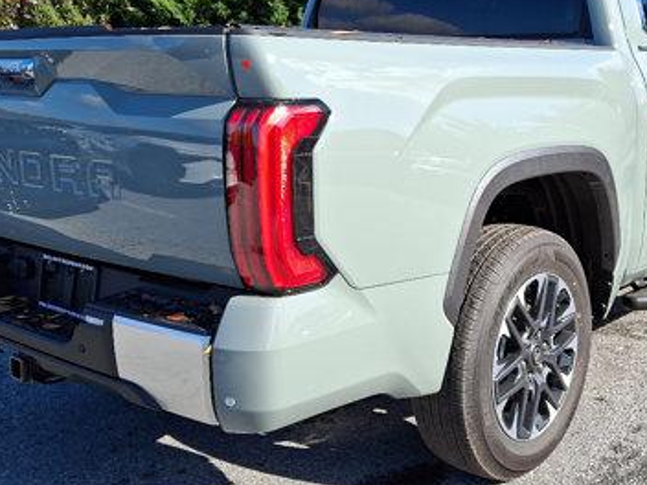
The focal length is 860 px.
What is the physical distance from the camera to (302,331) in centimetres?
219

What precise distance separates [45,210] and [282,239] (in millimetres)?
972

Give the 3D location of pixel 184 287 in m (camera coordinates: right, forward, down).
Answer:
(-0.38, 2.44, 0.12)

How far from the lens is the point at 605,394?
3.71 m

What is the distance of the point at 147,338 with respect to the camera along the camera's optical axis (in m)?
2.30

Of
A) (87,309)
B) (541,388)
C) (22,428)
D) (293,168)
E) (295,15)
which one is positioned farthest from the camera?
(295,15)

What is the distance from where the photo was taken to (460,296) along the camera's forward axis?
2.61 m

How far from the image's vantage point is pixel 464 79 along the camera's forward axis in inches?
99.2

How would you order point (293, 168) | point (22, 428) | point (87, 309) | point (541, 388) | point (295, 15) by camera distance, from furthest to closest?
point (295, 15), point (22, 428), point (541, 388), point (87, 309), point (293, 168)

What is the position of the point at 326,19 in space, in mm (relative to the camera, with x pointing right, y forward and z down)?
(16, 4405, -1146)

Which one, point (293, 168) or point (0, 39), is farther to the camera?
point (0, 39)

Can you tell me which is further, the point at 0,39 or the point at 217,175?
the point at 0,39

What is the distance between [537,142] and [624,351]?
1.83 m

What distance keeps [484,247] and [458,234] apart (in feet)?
0.89

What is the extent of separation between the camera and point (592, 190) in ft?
10.4

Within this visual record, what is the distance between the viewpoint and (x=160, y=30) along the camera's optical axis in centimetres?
231

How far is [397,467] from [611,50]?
178cm

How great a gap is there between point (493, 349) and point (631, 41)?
1.51m

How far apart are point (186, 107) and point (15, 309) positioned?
1069 millimetres

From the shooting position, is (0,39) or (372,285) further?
(0,39)

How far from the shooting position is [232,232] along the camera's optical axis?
218 cm

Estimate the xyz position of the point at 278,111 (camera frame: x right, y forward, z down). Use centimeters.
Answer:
(-11, 209, -32)

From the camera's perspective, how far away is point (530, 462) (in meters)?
2.98
